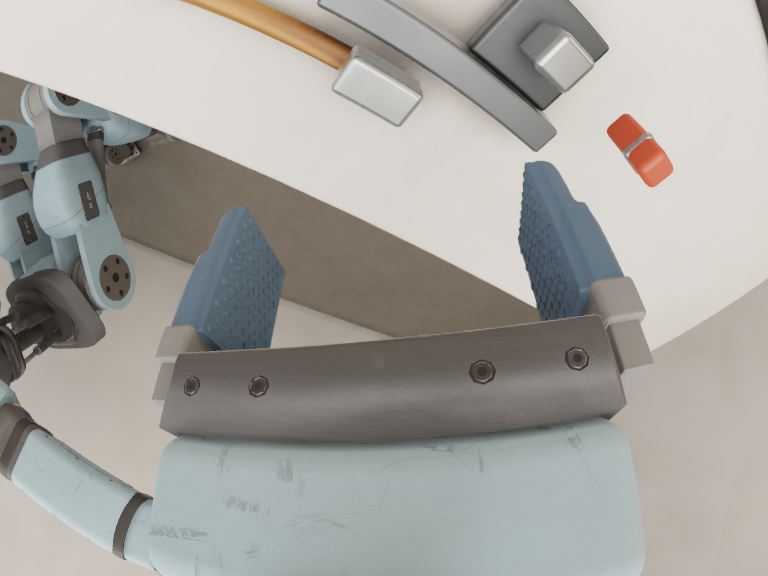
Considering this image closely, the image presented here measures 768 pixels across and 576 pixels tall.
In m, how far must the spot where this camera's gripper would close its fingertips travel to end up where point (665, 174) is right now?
0.206

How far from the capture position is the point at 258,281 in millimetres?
126

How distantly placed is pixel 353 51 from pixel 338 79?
25 millimetres

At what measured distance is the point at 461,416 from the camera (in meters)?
0.058

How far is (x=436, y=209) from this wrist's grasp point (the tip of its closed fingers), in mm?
302

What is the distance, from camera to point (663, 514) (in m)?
1.156

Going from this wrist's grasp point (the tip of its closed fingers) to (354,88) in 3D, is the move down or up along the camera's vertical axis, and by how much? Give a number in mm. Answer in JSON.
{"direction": "up", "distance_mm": 124}

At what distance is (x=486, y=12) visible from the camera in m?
0.237

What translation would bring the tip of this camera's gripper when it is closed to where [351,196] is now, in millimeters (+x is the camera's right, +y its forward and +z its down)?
(-38, 274, -79)

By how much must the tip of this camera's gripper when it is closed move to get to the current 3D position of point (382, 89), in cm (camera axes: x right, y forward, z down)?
(-0.3, 11.5, -12.3)

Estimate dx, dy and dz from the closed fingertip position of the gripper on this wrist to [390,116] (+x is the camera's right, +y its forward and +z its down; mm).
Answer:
(3, 134, -109)

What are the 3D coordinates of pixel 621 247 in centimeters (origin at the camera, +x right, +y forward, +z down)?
(34.7, 45.7, -5.9)

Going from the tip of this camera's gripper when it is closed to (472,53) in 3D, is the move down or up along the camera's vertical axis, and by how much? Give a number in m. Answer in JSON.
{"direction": "up", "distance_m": 0.160}

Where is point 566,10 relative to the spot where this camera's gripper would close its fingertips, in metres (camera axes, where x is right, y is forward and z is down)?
(0.137, 0.069, -0.187)

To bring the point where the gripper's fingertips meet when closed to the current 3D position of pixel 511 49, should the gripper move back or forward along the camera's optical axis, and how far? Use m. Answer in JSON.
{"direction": "forward", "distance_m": 0.103}

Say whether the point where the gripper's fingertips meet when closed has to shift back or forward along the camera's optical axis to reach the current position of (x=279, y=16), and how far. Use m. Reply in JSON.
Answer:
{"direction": "forward", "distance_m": 0.089}

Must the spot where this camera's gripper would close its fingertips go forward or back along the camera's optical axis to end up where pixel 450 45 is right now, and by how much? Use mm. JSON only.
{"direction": "forward", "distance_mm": 91}

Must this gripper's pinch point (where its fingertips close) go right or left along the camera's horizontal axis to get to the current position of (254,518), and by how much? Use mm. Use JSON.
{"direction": "left", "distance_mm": 24}

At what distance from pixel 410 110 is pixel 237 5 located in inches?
6.37

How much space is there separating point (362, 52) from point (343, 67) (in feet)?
0.067
